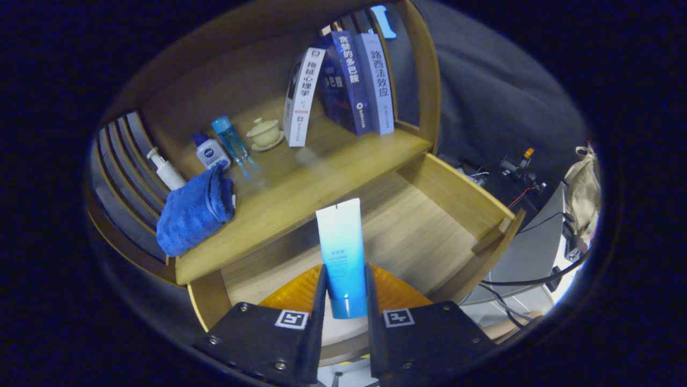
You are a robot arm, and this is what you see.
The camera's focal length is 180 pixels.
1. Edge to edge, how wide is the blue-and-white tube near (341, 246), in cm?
3.6
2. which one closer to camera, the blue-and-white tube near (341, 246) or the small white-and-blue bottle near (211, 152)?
blue-and-white tube
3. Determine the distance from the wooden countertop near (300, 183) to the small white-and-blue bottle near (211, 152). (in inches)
10.3
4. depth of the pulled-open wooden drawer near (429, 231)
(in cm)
29.1
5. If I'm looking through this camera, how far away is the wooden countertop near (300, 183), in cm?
26.4
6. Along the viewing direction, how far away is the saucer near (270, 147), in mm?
355
